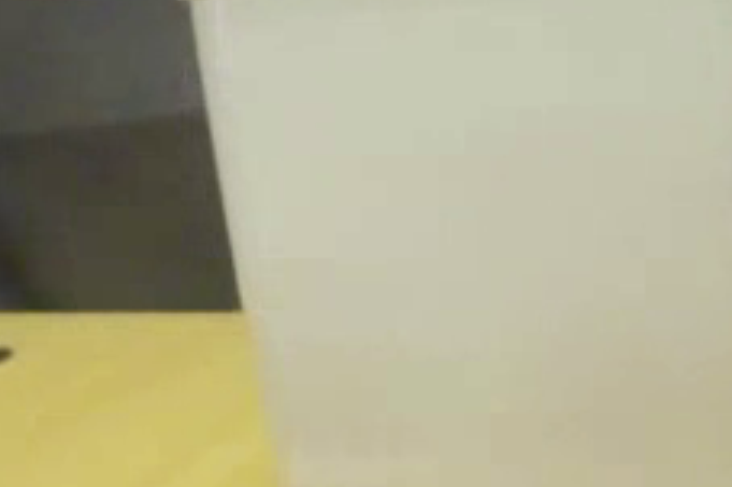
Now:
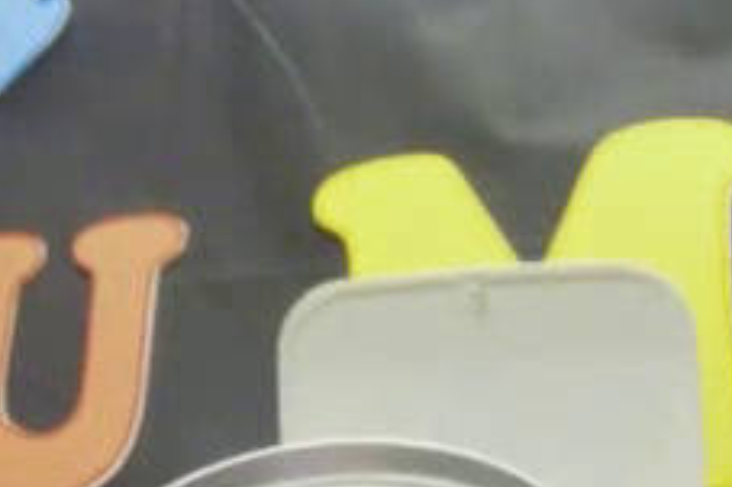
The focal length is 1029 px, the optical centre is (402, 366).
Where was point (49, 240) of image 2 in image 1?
out of view
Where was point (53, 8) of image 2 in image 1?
out of view
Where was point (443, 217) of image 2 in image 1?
out of view
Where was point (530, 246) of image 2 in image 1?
out of view
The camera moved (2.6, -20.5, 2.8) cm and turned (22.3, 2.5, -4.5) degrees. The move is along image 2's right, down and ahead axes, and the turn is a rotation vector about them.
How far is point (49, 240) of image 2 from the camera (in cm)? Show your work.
Same point in image 1: out of view, so can't triangulate
Estimated depth ≈ 95.2 cm
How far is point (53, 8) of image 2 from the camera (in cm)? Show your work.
Same point in image 1: out of view, so can't triangulate
Estimated depth ≈ 101.5 cm
